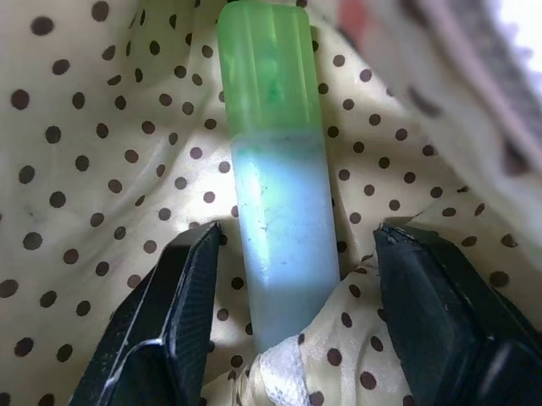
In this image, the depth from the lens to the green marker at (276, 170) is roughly 0.090 m.
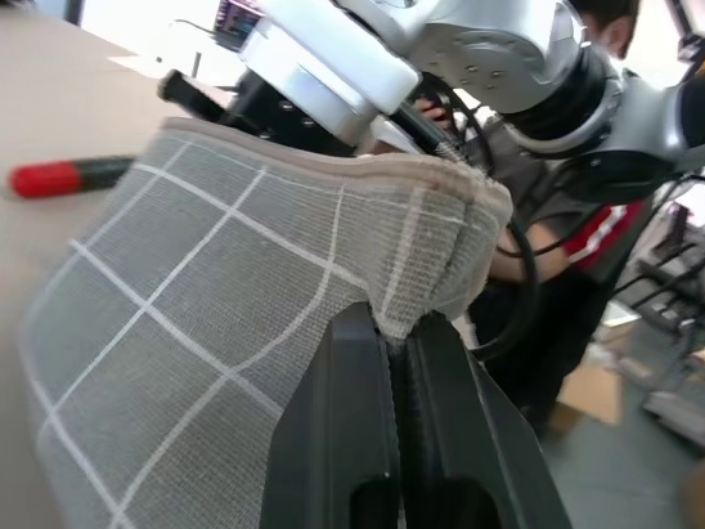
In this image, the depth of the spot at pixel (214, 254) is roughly 0.139 m.
